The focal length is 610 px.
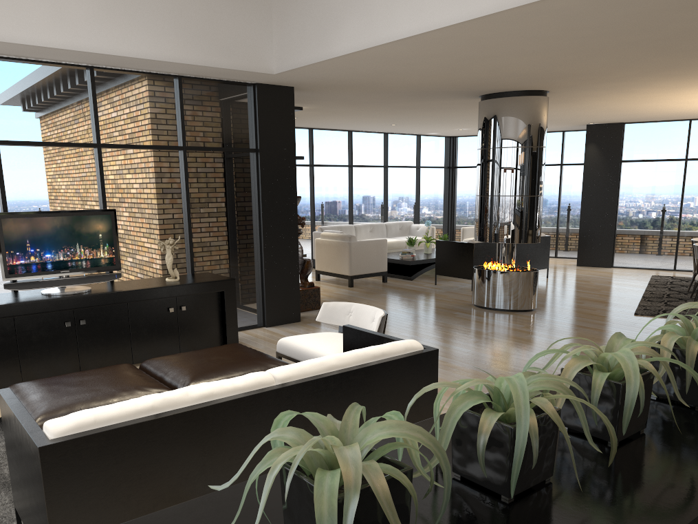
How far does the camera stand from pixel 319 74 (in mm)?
6380

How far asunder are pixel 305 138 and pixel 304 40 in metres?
6.29

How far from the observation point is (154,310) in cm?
568

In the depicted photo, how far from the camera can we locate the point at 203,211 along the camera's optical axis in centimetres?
666

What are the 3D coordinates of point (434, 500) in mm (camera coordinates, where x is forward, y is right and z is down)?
(1078, 157, 437)

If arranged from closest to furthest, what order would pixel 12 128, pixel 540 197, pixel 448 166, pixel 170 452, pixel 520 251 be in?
1. pixel 170 452
2. pixel 12 128
3. pixel 540 197
4. pixel 520 251
5. pixel 448 166

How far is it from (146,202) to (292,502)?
5.80 metres

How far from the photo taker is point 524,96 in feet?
24.9

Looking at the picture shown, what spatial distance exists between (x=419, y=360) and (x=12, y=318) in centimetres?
357

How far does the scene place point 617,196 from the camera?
1186cm

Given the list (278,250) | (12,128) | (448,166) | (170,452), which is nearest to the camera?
(170,452)

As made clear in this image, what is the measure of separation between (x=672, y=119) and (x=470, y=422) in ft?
38.9

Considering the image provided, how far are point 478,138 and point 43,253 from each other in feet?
17.6

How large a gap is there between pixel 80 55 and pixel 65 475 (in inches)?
168

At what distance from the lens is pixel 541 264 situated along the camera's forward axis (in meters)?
10.6

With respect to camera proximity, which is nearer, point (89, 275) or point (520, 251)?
point (89, 275)

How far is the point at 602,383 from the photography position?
129cm

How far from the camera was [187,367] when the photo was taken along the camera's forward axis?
3.96 metres

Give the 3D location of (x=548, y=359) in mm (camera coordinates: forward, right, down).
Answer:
(5712, 1898, 928)

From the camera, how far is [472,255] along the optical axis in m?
9.47

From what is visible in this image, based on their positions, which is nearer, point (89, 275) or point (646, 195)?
point (89, 275)

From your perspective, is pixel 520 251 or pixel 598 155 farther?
pixel 598 155

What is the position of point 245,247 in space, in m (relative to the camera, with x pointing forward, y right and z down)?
(7.01, -1.19, -0.16)
